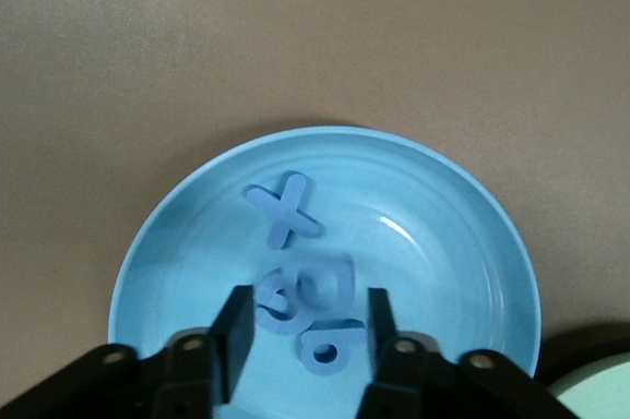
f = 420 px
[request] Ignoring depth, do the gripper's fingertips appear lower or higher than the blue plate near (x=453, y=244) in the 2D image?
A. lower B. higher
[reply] A
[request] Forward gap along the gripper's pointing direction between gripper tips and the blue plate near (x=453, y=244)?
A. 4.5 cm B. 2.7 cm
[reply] A
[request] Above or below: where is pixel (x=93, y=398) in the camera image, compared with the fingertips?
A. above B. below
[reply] B
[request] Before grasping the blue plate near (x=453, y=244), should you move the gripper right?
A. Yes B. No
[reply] A
